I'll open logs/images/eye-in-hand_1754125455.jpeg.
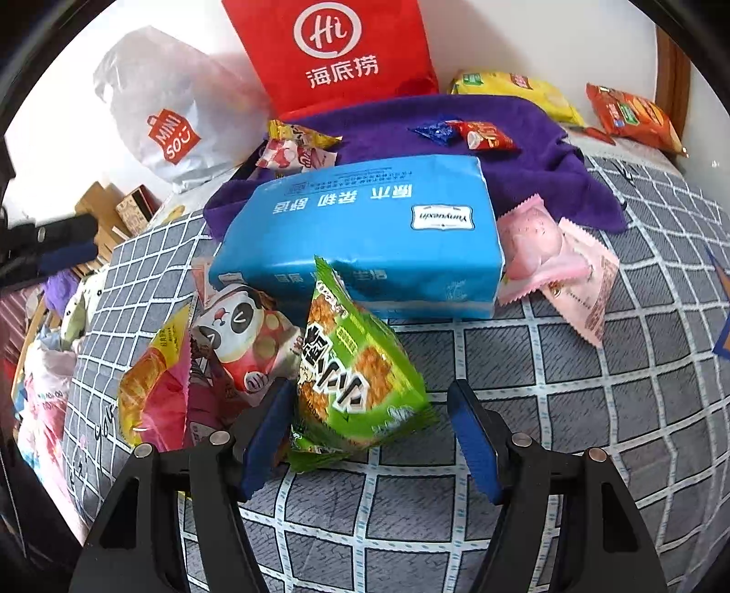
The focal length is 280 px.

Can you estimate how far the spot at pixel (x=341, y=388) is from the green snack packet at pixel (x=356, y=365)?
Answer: ~1.0 cm
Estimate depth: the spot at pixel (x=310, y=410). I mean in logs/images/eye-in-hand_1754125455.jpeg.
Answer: ~9.6 cm
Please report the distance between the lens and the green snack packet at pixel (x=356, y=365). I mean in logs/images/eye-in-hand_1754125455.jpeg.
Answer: ~8.6 cm
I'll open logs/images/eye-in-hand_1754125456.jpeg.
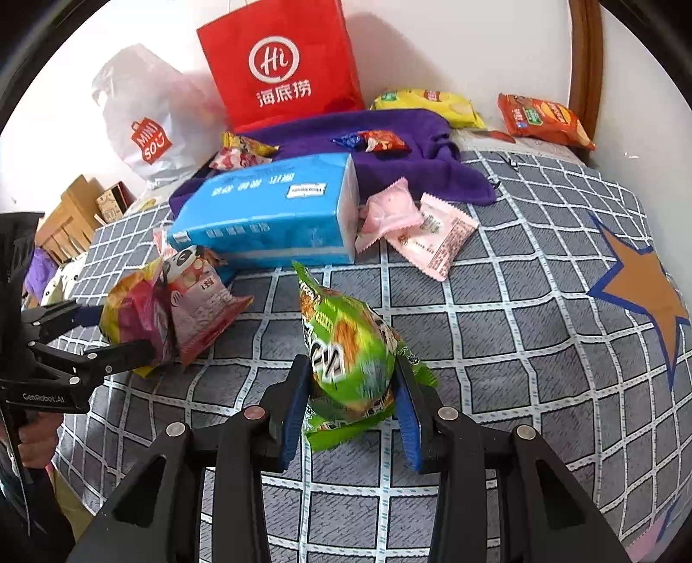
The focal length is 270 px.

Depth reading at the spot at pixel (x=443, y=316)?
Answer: ~16.3 cm
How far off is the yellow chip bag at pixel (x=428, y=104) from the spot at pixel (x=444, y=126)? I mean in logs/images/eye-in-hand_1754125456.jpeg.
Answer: ~9.3 cm
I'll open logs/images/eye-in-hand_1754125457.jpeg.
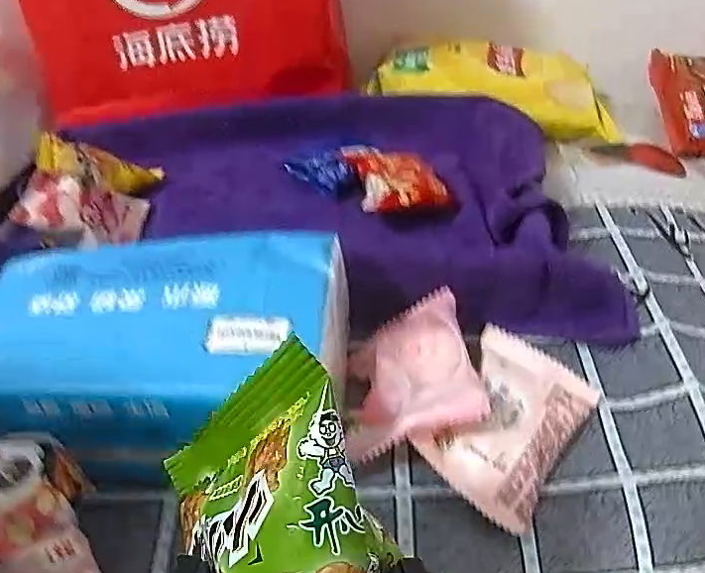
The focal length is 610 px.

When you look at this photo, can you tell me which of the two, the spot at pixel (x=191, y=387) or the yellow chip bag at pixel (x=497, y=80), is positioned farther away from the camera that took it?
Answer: the yellow chip bag at pixel (x=497, y=80)
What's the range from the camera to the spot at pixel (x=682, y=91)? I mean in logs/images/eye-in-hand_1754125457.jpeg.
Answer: ~43.1 cm
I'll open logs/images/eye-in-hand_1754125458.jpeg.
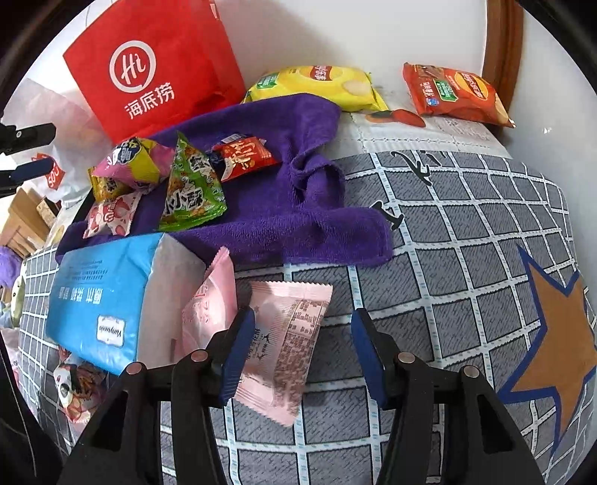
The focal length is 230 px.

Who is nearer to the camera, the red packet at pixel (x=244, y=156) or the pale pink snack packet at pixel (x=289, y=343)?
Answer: the pale pink snack packet
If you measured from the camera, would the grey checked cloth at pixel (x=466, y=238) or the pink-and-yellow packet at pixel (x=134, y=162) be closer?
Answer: the grey checked cloth
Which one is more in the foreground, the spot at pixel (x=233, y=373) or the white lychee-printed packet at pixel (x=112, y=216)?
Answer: the spot at pixel (x=233, y=373)
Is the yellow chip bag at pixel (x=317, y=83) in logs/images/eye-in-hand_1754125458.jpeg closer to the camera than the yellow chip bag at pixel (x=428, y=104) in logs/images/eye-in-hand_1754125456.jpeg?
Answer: yes
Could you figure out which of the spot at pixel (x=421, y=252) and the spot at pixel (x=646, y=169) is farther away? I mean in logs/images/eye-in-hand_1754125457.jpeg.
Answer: the spot at pixel (x=646, y=169)
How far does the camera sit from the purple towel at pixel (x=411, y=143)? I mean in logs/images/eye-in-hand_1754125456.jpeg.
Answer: ~29.6 cm
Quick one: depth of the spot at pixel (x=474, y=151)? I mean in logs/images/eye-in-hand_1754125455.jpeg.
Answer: ~22.4 cm
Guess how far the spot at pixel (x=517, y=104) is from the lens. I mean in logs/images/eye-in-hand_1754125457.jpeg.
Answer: ~41.4 cm
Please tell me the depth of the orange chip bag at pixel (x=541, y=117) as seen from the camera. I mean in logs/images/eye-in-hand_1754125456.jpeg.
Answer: ~29.5 cm
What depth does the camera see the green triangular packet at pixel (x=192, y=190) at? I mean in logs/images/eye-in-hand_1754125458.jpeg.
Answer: ~16.6 cm
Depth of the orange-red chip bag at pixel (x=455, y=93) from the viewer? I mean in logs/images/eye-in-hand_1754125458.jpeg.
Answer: ~21.6 cm
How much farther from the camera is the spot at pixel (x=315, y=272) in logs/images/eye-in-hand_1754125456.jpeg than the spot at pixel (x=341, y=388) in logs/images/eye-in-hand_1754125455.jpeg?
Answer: 11.3 cm
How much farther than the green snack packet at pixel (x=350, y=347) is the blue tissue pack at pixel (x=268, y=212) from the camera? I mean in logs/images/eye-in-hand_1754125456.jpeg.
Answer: ~7.0 cm
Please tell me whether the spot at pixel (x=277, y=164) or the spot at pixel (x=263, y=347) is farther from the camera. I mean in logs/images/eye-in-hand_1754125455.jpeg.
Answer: the spot at pixel (x=277, y=164)
